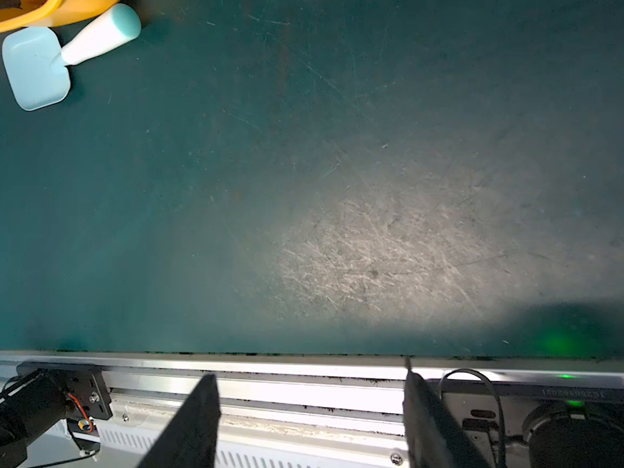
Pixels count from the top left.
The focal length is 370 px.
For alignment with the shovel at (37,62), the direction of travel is left.
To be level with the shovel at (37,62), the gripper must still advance 0.322 m.
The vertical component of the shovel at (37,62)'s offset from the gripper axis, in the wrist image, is 0.035 m up.
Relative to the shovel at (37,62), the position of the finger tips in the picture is lower.
